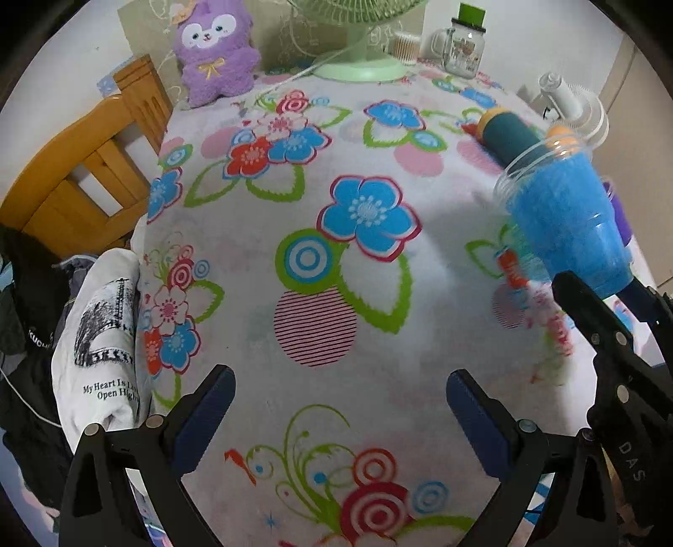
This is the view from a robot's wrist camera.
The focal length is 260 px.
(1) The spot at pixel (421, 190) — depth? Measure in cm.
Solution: Approx. 22.2 centimeters
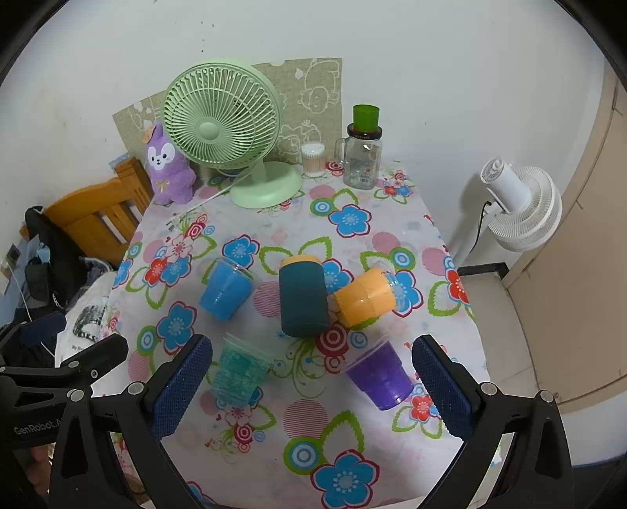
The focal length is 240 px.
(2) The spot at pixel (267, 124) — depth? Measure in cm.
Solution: Approx. 32.6 centimeters
